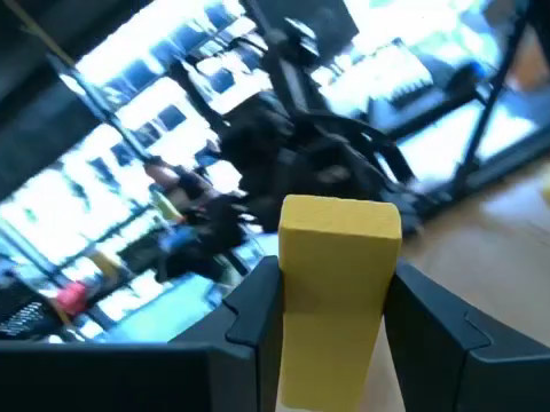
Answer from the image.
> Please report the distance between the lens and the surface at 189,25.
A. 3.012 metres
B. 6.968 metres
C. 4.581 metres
A
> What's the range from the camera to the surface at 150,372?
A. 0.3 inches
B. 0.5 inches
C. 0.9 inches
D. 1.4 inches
D
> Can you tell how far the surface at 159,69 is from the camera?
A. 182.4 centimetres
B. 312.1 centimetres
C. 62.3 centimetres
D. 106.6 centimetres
B
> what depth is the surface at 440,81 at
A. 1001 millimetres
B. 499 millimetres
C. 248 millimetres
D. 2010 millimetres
A
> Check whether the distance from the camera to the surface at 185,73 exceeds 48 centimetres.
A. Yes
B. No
A
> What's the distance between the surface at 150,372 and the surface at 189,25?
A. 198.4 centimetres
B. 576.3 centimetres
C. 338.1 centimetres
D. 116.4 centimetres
C
